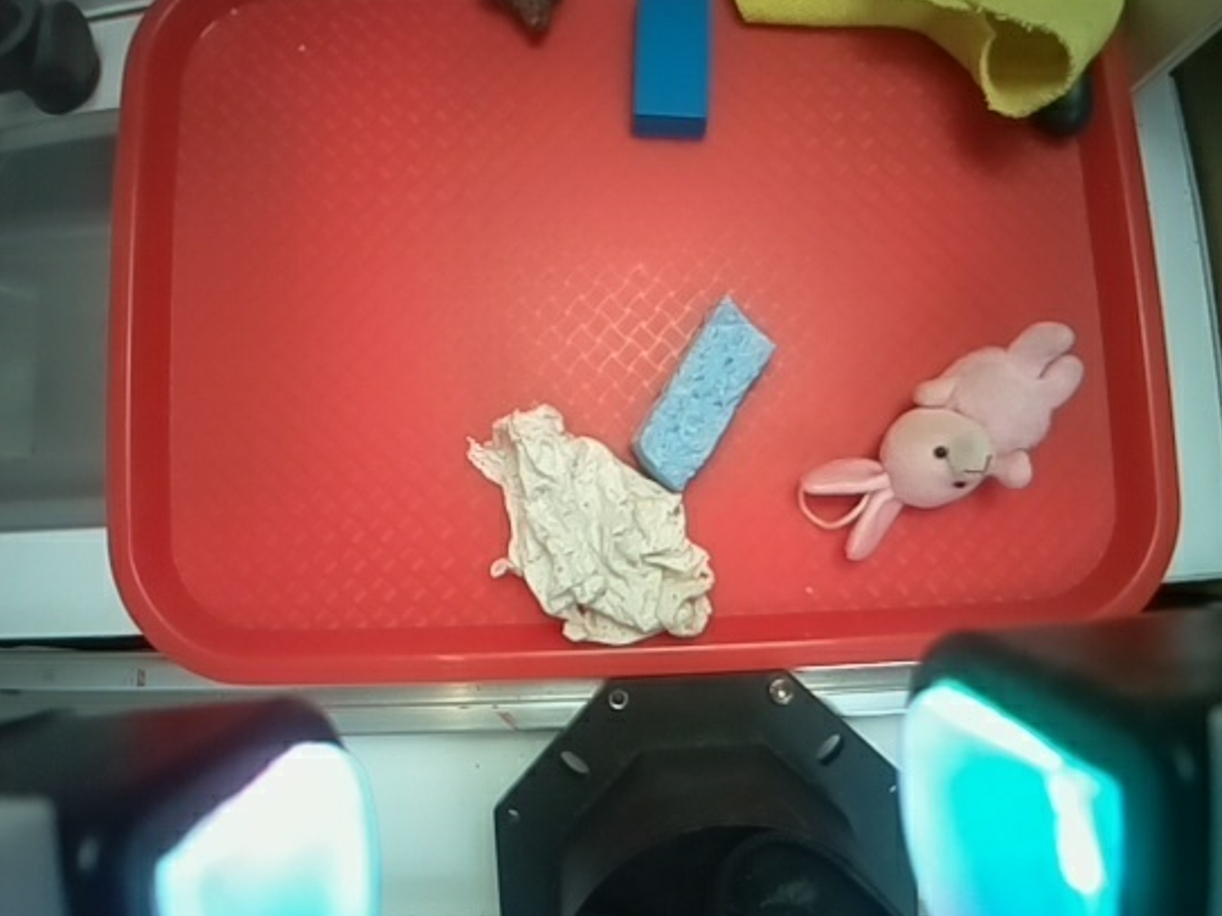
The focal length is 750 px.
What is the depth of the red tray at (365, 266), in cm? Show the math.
Real size ≈ 41.4 cm
Edges: (113, 307), (1157, 307)
Apparent size = 1157 - 113 = 1044 px
Depth = focal length · real size / apparent size = 750 · 41.4 / 1044 = 29.7 cm
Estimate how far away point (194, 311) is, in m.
0.294
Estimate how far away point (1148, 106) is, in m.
0.300
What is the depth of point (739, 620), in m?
0.288
